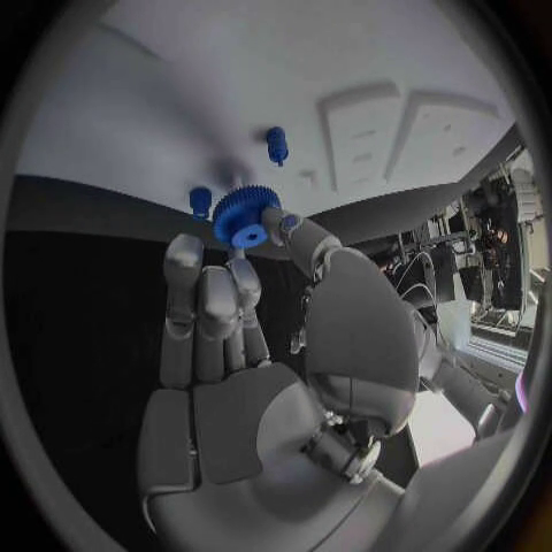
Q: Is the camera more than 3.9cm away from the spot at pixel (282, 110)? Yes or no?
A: yes
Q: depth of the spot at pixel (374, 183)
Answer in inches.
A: roughly 6.1in
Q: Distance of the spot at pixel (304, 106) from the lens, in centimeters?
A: roughly 7.1cm
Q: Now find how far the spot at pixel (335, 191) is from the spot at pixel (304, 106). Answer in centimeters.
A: roughly 12.1cm
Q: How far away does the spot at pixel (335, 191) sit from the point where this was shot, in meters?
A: roughly 0.176m
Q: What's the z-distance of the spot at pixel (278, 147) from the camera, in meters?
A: roughly 0.087m
